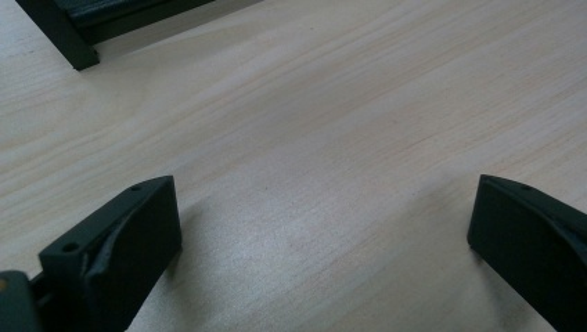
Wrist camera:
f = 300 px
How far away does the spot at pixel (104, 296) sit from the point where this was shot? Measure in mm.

60mm

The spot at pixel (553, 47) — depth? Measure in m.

0.186m

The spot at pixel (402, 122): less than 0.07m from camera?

nope

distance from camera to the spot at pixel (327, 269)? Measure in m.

0.122m

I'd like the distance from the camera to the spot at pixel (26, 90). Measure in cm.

17.3cm

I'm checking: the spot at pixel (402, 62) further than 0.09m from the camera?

yep

